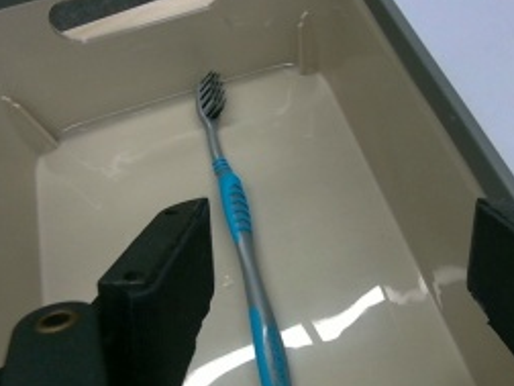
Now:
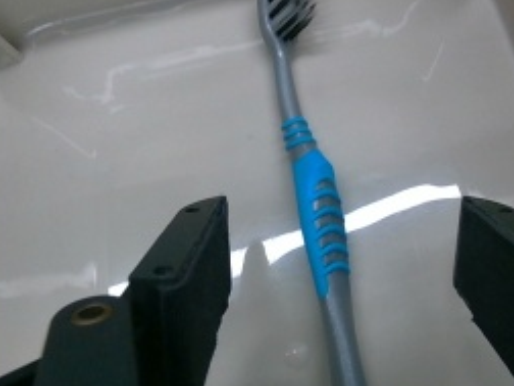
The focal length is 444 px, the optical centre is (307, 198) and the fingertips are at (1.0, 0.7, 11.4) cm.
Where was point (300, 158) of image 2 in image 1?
[222, 177]
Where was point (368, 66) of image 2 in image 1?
[261, 129]
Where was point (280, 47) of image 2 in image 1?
[209, 123]
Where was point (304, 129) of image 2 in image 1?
[224, 163]
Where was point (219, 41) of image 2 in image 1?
[175, 125]
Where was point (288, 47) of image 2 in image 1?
[214, 122]
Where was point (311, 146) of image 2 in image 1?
[227, 170]
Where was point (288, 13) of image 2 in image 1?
[211, 104]
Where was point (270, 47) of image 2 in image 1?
[203, 124]
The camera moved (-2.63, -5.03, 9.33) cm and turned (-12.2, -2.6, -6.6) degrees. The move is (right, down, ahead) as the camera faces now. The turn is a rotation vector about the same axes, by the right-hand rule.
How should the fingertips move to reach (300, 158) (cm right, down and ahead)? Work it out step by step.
Same point in image 1: (222, 177)
Lens distortion: small
Corrected for the turn = (222, 177) rotated by (12.2, 2.6, 6.6) degrees = (249, 72)
Disparity in y = 72 − 158 = -86 px
Pixels from centre = 72 − 198 = -126 px
Depth = (focal length × move down − pixels from centre × move ahead) ÷ disparity = (444 × (-5.03) − (-126) × 9.33) ÷ (-86) = (-2233.32 − (-1175.58)) ÷ (-86) = -1057.74 ÷ (-86) = 12.3 cm
Right of the camera = (x − centre x) × depth ÷ focal length = (300 − 307) × 12.3 ÷ 444 = -0.2 cm
Down from the camera = (y − centre y) × depth ÷ focal length = (158 − 198) × 12.3 ÷ 444 = -1.1 cm
From the fingertips = (right, down, depth) − fingertips = (-0.2, -1.1, 12.3) − (1.0, 0.7, 11.4) = (-1.2, -1.8, 0.9) cm
Is that point where the fingertips would close? maybe
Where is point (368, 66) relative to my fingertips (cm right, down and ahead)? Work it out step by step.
Same point in image 1: (261, 129)
Lens distortion: small
Corrected for the turn = (261, 129) rotated by (12.2, 2.6, 6.6) degrees = (294, 24)
Disparity in x = 294 − 368 = -74 px
Pixels from centre = 294 − 307 = -13 px
Depth = (focal length × move right − pixels from centre × move ahead) ÷ disparity = (444 × (-2.63) − (-13) × 9.33) ÷ (-74) = (-1167.72 − (-121.29)) ÷ (-74) = -1046.43 ÷ (-74) = 14.1 cm
Right of the camera = (x − centre x) × depth ÷ focal length = (368 − 307) × 14.1 ÷ 444 = 1.9 cm
Down from the camera = (y − centre y) × depth ÷ focal length = (66 − 198) × 14.1 ÷ 444 = -4.2 cm
From the fingertips = (right, down, depth) − fingertips = (1.9, -4.2, 14.1) − (1.0, 0.7, 11.4) = (0.9, -4.9, 2.7) cm
Is that point where the fingertips would close? no
